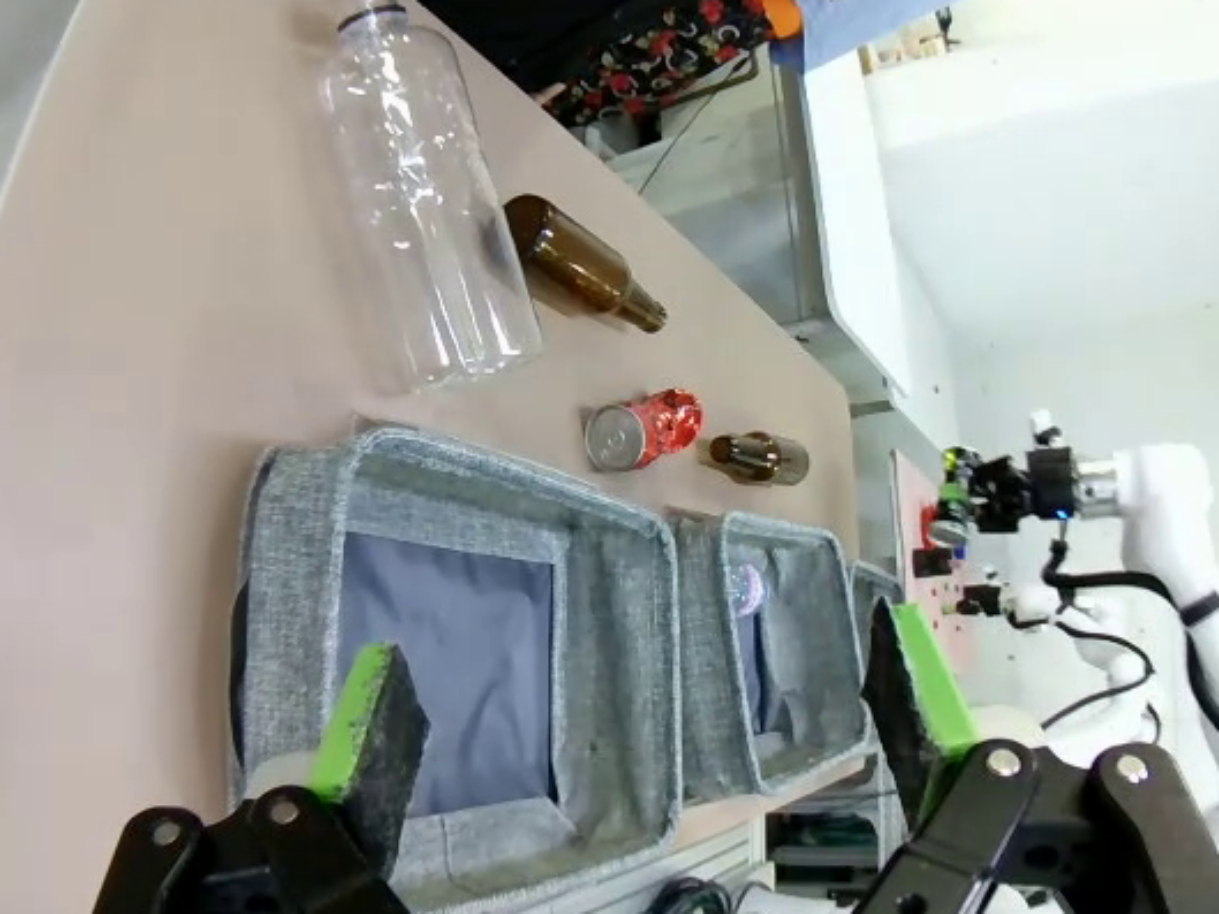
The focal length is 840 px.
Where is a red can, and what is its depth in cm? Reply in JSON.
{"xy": [630, 436], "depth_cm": 61.2}
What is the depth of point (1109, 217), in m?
2.351
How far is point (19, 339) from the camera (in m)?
0.281
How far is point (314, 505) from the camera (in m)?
0.336
